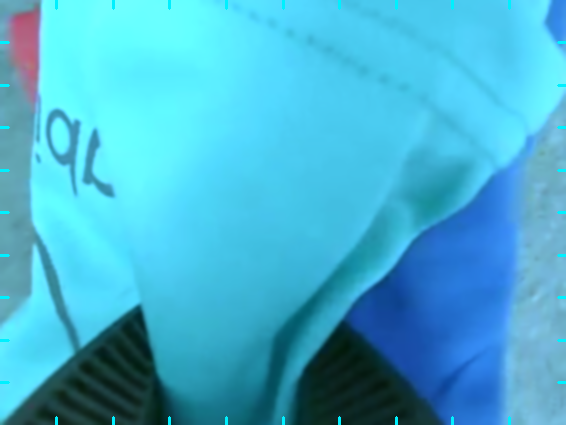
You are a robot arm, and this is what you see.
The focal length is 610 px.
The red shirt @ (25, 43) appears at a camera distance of 226 mm.
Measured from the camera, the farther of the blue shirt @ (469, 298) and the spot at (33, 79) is the spot at (33, 79).
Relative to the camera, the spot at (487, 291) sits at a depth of 196 mm.
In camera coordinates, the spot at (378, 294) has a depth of 198 mm.
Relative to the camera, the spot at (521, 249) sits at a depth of 301 mm.
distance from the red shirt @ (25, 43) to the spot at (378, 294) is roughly 156 mm
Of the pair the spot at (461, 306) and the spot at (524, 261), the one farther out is the spot at (524, 261).
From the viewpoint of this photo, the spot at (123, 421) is 92 mm away.
